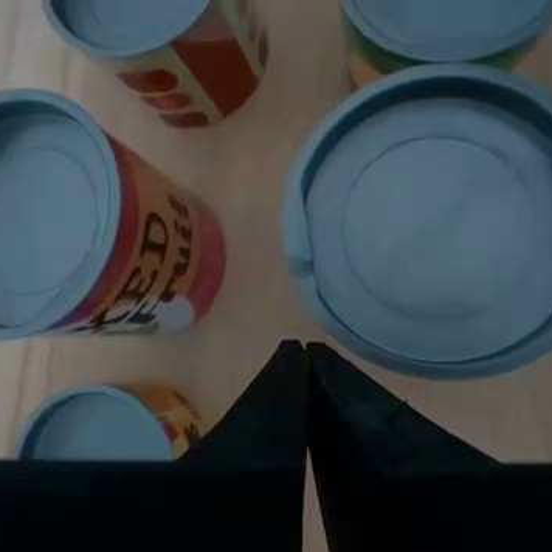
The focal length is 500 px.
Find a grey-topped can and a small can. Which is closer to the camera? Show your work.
Grey-topped can: at (455, 200), depth ≈ 10.4 cm
Small can: at (131, 420), depth ≈ 16.5 cm
Compare the depths: 10.4 < 16.5
Closer: grey-topped can
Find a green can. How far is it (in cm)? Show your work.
Position in the image: (407, 33)
Opposite edges: (349, 43), (534, 43)
Size in the image = 534 − 349 = 185 px
True size ≈ 5.0 cm
Distance from the camera = focal length × true size / size in the image = 500 × 5.0 / 185 = 13.5 cm
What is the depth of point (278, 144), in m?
0.203
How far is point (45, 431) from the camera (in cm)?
17.5
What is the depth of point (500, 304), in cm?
9.9
